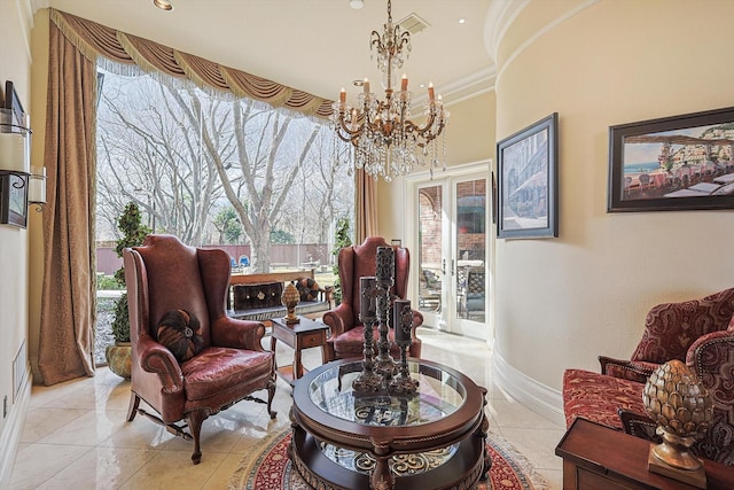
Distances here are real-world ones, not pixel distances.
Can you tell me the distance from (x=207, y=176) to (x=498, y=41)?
3.59 m

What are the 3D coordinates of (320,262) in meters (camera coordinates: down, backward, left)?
(0.26, -5.49, 0.71)

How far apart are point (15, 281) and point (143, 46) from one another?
2.58m

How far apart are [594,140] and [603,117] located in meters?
0.15

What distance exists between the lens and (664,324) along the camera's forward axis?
2002 millimetres

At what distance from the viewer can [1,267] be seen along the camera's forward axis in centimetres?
212

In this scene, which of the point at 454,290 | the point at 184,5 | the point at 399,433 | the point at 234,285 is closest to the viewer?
the point at 399,433

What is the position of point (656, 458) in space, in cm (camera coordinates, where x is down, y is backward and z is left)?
(67, -113, -91)

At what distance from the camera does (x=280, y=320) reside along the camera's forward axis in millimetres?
3357

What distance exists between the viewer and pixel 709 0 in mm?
1988

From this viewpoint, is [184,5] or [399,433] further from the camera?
[184,5]

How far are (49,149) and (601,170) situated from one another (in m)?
4.53

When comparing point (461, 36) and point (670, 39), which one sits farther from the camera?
point (461, 36)

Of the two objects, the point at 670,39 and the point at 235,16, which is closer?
the point at 670,39

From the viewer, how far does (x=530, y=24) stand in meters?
2.92

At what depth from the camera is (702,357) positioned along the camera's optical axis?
4.51 feet

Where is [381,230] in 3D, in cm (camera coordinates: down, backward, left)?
(-25, -598, -24)

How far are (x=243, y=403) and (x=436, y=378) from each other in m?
1.63

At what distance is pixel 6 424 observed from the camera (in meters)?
2.09

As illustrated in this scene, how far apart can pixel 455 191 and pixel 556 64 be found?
7.83 feet

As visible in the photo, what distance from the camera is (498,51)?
11.6 ft

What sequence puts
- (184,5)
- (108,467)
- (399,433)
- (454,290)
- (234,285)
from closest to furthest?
(399,433)
(108,467)
(184,5)
(234,285)
(454,290)

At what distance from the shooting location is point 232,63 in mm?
4238
